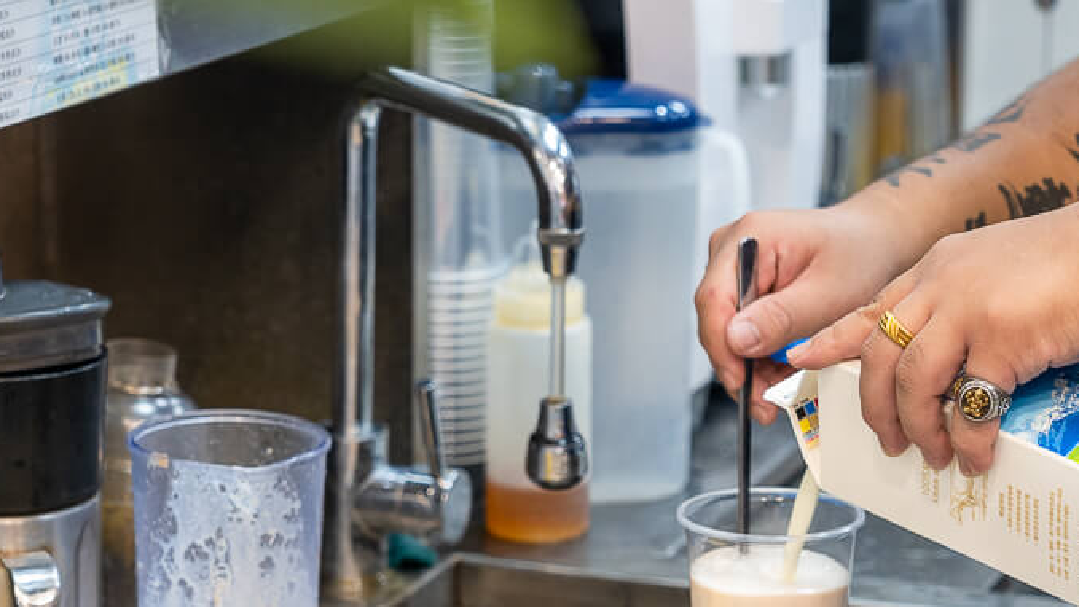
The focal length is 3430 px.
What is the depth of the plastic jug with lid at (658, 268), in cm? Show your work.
Endpoints: (636, 84), (674, 497)
Actual size ≈ 27.7 cm
Size in the image = √((674 − 636)² + (497 − 84)²) = 415 px
Distance from the camera = focal length × actual size / size in the image = 3430 × 27.7 / 415 = 228.9 cm
